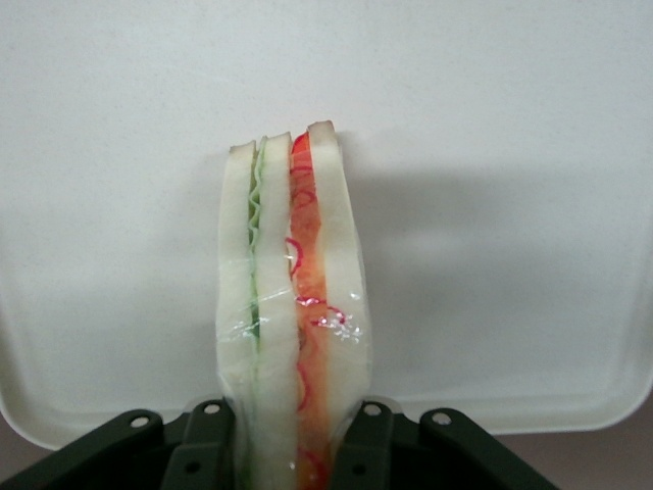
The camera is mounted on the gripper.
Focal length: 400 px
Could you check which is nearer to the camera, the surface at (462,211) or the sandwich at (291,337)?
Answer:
The nearer one is the sandwich at (291,337).
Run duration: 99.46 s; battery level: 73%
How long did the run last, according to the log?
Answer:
The run lasted 99.46 s.
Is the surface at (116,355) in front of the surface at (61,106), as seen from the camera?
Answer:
No
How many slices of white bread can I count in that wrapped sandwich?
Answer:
Three slices
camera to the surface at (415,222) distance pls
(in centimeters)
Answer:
The depth is 20.3 cm.
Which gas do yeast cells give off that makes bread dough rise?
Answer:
Carbon dioxide
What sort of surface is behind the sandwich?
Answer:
It is a smooth white tray with rounded corners.
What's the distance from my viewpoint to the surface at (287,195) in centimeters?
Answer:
Somewhere near 13.1 cm.
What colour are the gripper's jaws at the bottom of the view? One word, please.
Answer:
Black
